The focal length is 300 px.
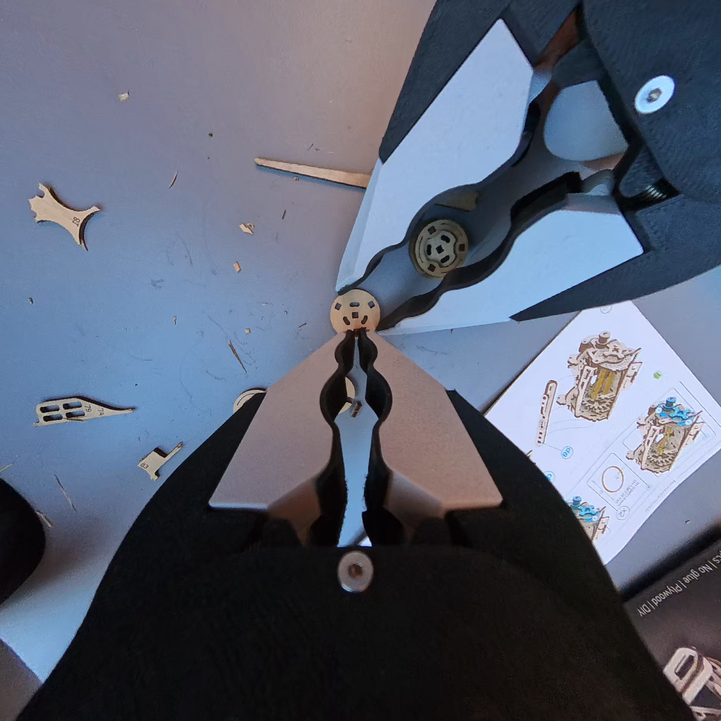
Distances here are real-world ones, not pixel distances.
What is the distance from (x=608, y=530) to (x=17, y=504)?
356mm

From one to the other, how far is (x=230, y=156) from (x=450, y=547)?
0.167 meters

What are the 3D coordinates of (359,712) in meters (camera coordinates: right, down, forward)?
(0.000, 0.043, 0.037)

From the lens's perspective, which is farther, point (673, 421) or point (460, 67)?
point (673, 421)

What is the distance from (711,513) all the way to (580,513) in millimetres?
102

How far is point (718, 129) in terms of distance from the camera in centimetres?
6.2

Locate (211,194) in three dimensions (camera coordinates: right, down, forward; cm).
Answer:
(-6.9, -7.6, 14.0)

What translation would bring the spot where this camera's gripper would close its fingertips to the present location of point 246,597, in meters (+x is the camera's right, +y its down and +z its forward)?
(-0.016, 0.050, -0.106)

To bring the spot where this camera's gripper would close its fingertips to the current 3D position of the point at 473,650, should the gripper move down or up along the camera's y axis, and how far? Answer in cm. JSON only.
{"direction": "down", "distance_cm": 5.3}

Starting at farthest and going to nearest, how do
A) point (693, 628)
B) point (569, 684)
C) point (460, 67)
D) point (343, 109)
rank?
point (693, 628) > point (343, 109) > point (460, 67) > point (569, 684)

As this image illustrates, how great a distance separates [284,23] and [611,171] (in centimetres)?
14.0

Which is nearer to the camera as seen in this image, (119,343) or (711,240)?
(711,240)

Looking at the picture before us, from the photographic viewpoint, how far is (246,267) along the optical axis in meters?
0.149

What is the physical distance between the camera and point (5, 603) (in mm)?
187

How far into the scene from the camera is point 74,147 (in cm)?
13.1

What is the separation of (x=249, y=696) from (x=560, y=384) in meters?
0.191

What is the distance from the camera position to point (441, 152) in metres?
0.087

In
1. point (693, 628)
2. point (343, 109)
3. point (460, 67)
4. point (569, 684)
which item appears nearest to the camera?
point (569, 684)

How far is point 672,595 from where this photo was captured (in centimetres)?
19.9

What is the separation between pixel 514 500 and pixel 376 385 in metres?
0.051

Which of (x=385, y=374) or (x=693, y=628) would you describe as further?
(x=693, y=628)

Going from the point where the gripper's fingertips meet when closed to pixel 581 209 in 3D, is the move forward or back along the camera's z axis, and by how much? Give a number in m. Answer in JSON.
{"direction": "back", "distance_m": 0.070}

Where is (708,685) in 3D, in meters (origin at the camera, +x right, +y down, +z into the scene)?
(0.197, 0.184, 0.171)

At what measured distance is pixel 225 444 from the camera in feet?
0.256

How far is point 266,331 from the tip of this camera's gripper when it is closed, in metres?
0.048

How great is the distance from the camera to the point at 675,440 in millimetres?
191

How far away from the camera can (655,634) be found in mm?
194
